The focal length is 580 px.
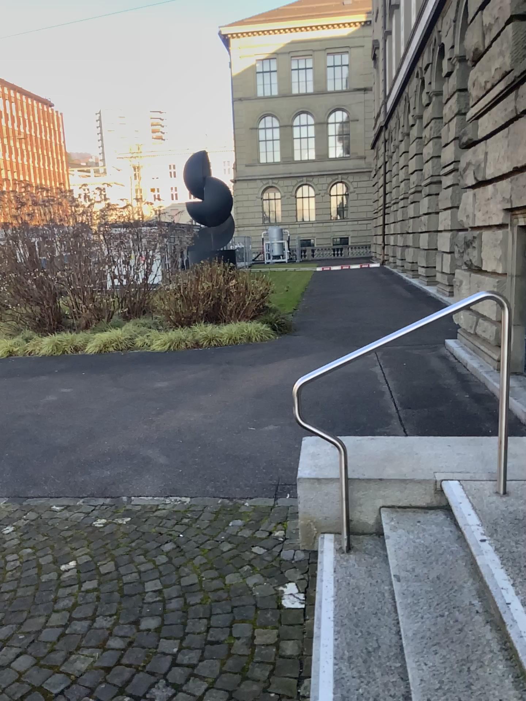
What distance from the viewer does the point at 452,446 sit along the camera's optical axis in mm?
3289

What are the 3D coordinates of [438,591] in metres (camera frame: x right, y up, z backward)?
(0.69, -0.97, -2.26)

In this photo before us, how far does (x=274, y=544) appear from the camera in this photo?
3.14 m

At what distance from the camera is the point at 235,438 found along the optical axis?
16.0 ft

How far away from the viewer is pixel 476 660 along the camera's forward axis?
6.25ft

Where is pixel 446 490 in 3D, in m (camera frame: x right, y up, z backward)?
(0.85, -0.68, -2.66)

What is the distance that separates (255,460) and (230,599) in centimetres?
175

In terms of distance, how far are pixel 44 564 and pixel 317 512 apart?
1489 millimetres

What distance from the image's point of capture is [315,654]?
7.24 feet

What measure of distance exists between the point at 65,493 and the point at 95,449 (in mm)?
725

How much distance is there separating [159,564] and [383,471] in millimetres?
1287

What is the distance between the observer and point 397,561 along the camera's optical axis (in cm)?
248

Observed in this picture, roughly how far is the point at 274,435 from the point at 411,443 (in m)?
1.75

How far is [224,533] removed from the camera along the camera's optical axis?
3.32m

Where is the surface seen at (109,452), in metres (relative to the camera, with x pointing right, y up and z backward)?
(-1.23, -0.88, -4.72)

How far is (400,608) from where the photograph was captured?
7.17 feet

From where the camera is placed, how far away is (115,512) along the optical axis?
3711mm
